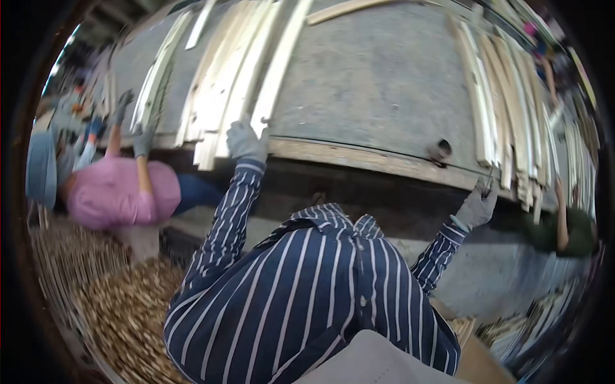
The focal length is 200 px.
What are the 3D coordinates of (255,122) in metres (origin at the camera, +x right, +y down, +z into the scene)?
(-0.156, -0.203, 0.522)

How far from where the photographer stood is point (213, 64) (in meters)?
0.52

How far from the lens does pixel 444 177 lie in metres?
0.51

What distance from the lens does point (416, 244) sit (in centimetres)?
125.8

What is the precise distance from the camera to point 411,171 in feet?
1.71

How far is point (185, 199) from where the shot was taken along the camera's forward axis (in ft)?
3.10

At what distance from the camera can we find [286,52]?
1.714 feet

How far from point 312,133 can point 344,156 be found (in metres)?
0.11

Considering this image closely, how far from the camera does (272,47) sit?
1.752 ft

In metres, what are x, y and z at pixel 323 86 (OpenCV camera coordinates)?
(0.042, -0.321, 0.534)

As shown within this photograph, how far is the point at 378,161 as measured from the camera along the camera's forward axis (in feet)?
1.73

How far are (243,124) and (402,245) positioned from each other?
130.0cm

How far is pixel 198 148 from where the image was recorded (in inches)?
21.01

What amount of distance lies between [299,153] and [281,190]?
847 mm

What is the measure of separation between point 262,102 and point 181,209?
820mm

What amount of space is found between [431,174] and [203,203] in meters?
1.11

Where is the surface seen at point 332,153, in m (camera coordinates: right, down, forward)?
(0.064, -0.111, 0.539)
